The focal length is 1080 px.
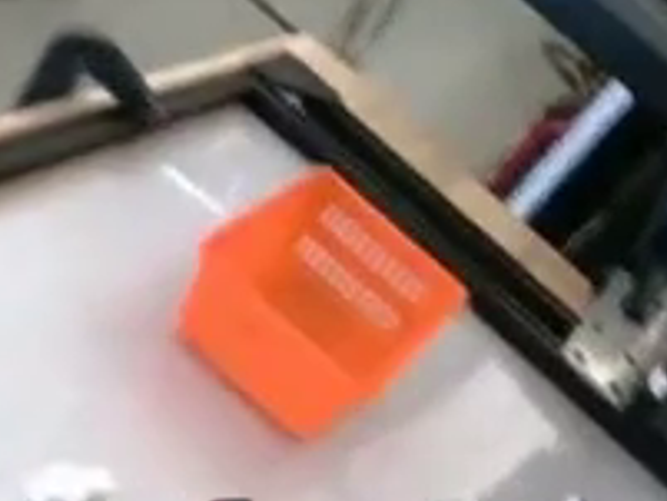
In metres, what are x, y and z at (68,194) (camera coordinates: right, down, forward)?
(-0.143, -0.030, 0.574)

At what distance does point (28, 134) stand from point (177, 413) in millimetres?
185

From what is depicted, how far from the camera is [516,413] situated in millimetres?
670

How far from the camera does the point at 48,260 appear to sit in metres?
0.525

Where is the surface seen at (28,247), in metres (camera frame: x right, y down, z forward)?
(-0.152, -0.001, 0.526)

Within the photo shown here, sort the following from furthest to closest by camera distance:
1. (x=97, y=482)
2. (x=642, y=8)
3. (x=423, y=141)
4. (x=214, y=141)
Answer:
(x=642, y=8), (x=423, y=141), (x=214, y=141), (x=97, y=482)

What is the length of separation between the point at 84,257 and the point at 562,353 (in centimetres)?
34.5

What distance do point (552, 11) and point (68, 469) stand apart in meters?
0.758

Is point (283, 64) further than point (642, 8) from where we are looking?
No

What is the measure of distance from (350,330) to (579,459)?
0.173m

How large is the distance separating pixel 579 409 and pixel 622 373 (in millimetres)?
53

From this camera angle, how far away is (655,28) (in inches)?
40.02

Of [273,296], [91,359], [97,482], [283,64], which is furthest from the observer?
[283,64]

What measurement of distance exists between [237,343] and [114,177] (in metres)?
0.146

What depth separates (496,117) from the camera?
11.585ft

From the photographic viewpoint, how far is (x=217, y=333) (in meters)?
0.528

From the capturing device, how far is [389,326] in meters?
0.638

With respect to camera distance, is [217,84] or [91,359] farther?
[217,84]

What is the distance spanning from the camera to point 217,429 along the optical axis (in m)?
0.503

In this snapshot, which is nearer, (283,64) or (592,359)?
(592,359)

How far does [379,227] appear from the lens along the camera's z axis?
629 millimetres

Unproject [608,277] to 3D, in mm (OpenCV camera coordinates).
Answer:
(219, 24, 885)

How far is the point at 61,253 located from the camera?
535 millimetres
